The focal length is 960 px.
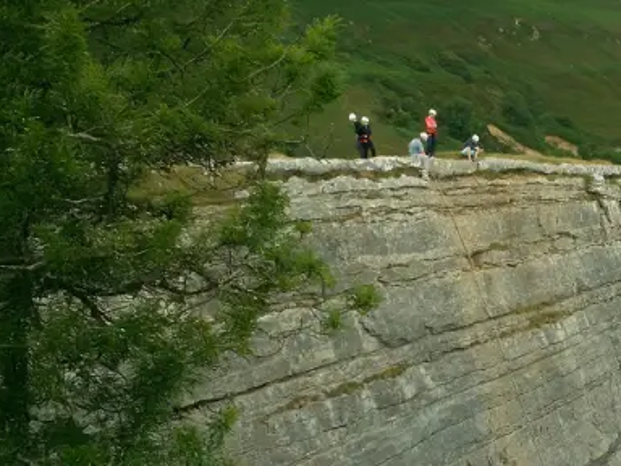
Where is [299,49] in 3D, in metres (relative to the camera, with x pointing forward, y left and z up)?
(11.15, 0.12, 2.12)

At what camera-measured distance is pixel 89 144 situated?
10.2 m

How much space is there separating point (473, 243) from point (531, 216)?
2.79m

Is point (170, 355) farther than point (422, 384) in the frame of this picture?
No

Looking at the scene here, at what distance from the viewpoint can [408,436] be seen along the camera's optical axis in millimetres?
18013

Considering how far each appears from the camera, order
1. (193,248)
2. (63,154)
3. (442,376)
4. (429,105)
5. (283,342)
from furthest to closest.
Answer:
(429,105) → (442,376) → (283,342) → (193,248) → (63,154)

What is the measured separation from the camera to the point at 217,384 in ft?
49.5

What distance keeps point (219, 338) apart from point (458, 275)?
10309mm

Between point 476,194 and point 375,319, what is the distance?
4.96 meters

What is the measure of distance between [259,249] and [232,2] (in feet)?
10.1

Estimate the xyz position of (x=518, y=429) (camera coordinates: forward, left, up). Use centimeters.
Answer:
(2077, -452, -428)

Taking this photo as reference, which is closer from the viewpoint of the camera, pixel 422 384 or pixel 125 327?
pixel 125 327

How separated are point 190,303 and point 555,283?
39.5 ft

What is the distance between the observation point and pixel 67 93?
31.7 feet

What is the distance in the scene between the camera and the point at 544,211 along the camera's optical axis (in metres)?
23.7

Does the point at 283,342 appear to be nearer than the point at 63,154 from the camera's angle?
No

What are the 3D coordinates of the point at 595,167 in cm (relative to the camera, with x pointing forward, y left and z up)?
(2673, -802, 184)

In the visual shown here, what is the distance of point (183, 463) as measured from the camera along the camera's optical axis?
428 inches

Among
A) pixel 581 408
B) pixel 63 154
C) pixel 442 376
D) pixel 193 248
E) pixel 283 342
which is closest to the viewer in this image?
pixel 63 154

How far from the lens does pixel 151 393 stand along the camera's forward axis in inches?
409

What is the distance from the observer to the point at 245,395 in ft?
51.0

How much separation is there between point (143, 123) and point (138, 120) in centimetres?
6

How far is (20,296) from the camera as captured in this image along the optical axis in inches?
413
